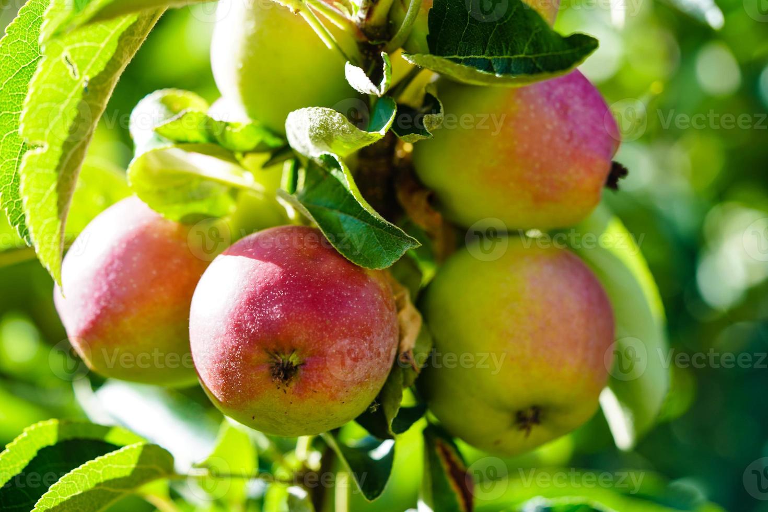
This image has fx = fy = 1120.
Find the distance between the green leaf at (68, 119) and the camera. 0.311 metres, roughly.
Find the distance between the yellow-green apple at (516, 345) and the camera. 0.374 metres, roughly.
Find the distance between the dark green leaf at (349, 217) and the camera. 0.333 metres, roughly.
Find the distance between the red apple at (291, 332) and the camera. 0.320 metres, roughly.
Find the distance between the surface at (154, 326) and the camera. 0.370 metres, roughly.
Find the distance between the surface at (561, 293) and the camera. 0.382 metres, roughly.
